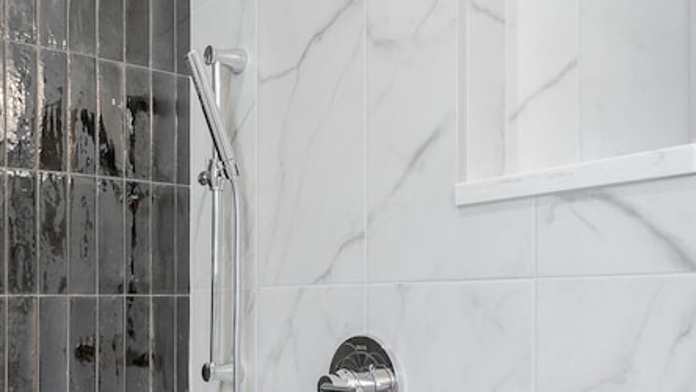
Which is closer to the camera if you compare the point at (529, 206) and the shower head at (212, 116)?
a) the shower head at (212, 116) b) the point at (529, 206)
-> b) the point at (529, 206)
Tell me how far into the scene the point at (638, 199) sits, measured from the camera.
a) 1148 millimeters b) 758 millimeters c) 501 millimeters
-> a) 1148 millimeters
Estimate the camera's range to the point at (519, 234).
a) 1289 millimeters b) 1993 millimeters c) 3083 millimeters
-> a) 1289 millimeters
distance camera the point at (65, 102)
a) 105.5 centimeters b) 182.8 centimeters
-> b) 182.8 centimeters
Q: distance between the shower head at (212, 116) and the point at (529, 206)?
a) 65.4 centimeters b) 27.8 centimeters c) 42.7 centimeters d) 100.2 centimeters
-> a) 65.4 centimeters
